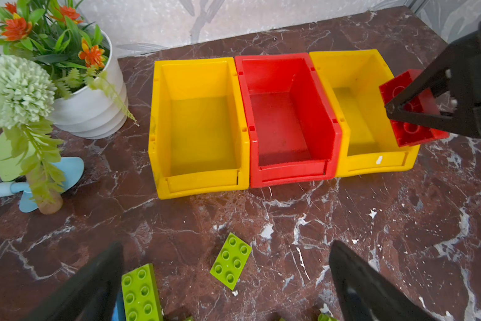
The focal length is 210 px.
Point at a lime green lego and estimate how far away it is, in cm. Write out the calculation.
Pixel: (230, 263)
Opposite edges: (218, 254), (243, 267)
Apparent size = sqrt((243 - 218)**2 + (267 - 254)**2) = 28 px
True size ~ 3.2 cm
Distance = focal length * true size / apparent size = 210 * 3.2 / 28 = 24.0 cm
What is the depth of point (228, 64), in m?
0.32
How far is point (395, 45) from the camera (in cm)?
47.7
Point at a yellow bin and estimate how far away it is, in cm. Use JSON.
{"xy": [199, 138], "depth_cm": 34.1}
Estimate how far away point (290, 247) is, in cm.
27.6
